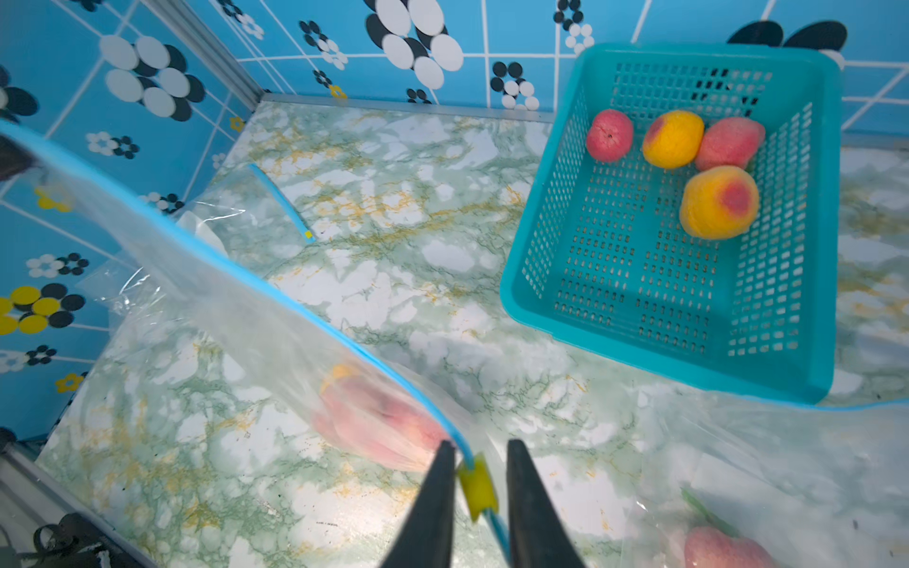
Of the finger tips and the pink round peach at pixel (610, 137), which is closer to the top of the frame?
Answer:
the pink round peach at pixel (610, 137)
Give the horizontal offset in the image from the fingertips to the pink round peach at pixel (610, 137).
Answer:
17.7 centimeters right
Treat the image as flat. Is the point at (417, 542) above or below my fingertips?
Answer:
below
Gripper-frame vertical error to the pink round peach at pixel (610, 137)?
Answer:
5.6 centimeters up
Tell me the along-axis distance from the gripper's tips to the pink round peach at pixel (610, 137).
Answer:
38.7 centimeters
